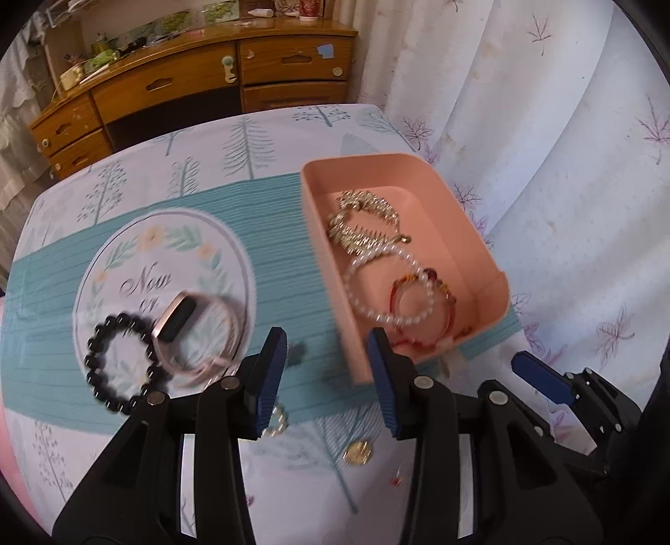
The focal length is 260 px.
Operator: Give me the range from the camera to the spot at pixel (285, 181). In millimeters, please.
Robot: 257 mm
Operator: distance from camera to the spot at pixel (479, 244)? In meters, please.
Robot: 0.186 m
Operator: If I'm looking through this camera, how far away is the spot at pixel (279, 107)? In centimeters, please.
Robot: 71.6 cm
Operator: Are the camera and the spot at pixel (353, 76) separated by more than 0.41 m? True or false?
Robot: true
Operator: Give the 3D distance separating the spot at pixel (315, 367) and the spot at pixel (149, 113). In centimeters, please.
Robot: 87.8 cm
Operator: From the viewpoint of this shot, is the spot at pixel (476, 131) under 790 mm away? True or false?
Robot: true
